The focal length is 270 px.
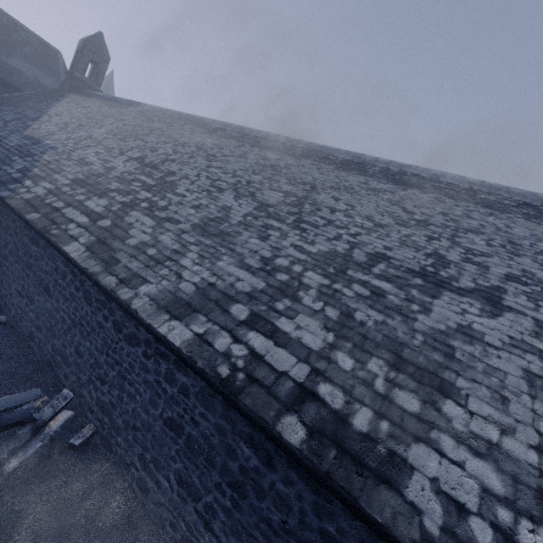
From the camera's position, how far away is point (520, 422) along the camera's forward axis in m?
3.25

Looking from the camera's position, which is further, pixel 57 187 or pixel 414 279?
pixel 57 187

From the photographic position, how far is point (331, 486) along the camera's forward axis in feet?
9.40

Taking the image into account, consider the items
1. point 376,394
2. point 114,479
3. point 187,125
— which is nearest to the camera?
point 376,394

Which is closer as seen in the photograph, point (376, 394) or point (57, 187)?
point (376, 394)

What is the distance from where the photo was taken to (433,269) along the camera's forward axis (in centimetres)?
536

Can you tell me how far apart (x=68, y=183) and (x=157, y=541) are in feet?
29.6

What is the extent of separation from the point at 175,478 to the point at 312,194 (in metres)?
7.12

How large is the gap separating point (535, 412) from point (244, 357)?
371cm

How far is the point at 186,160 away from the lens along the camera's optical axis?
9758 mm

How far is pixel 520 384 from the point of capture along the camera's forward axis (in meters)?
3.58

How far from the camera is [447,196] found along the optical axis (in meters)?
7.88

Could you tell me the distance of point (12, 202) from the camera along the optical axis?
7355 mm

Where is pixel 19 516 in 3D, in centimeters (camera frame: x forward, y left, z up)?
(354, 328, -319)

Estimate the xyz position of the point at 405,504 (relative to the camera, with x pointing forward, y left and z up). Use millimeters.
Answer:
(2715, -1345, -2329)

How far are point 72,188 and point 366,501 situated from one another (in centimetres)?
979

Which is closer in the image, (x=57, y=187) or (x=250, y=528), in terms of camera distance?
(x=250, y=528)

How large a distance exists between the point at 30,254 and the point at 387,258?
8.62m

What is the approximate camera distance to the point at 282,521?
3.24 metres

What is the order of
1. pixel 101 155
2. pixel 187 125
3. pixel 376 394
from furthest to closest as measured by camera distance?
pixel 187 125, pixel 101 155, pixel 376 394

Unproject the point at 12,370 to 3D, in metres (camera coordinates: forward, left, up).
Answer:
(5.32, 5.08, -1.94)

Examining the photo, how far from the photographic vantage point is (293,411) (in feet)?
11.1

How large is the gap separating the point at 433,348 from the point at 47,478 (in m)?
5.93
